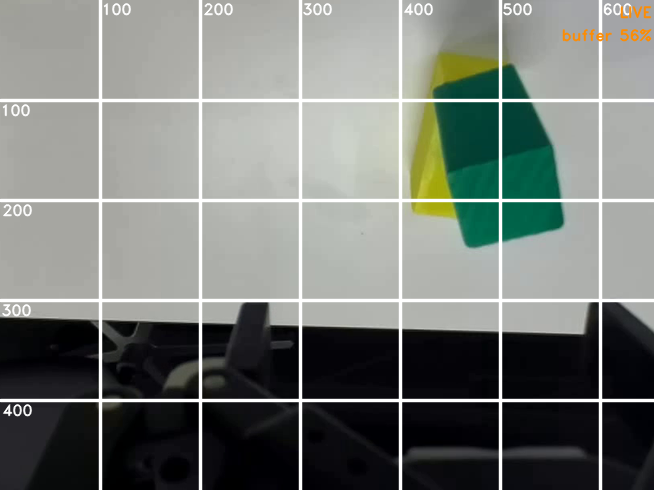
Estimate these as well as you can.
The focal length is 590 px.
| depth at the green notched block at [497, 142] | 17.0cm. |
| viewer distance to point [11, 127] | 27.1cm. |
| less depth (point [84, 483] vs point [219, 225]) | Point [84, 483]. |
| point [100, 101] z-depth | 25.9cm. |
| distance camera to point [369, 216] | 28.7cm. |
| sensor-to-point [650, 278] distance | 29.8cm. |
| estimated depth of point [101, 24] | 23.8cm. |
